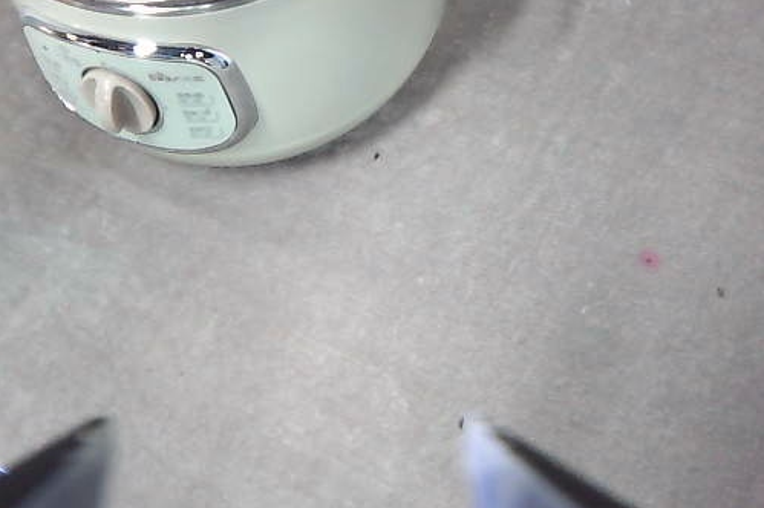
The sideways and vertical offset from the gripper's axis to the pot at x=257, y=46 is 2.0 cm left and 6.7 cm up.
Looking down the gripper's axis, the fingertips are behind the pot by 21.8 cm.
